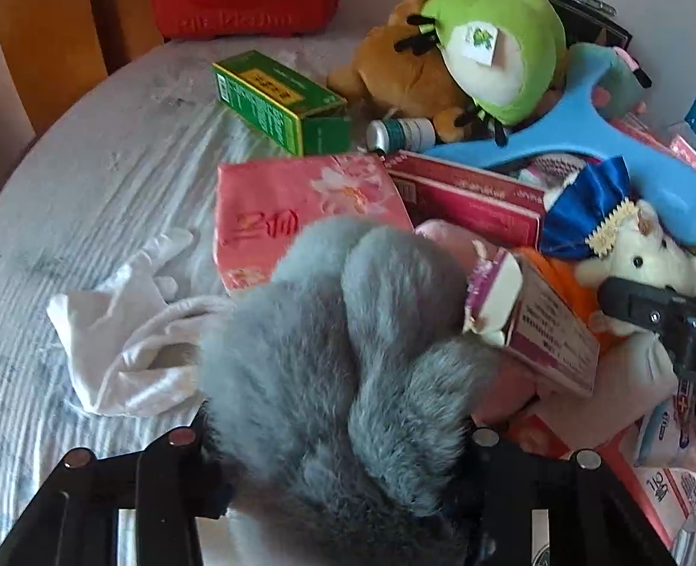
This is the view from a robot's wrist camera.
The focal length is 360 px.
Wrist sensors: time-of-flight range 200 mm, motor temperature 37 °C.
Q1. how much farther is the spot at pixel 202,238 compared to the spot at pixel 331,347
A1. 0.166 m farther.

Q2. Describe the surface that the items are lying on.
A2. A pale grey, streaky surface with a curved edge.

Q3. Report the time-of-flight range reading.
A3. The time-of-flight range reading is 200 mm.

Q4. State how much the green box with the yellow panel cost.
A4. Can't tell from the photo.

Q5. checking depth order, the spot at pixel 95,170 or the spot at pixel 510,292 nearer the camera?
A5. The spot at pixel 510,292 is nearer the lens.

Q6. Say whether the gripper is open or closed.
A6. The gripper is open, with its jaws apart on either side of the grey furry item.

